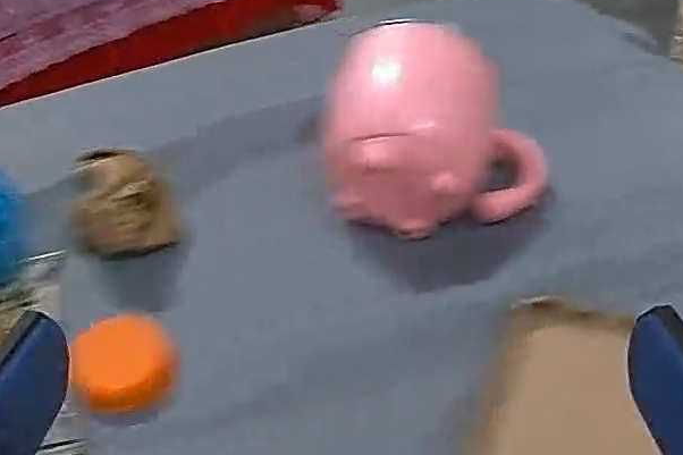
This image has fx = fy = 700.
The depth of the pink pig mug is 27.8 centimetres.
The width across the pink pig mug works out to 7.8 centimetres.
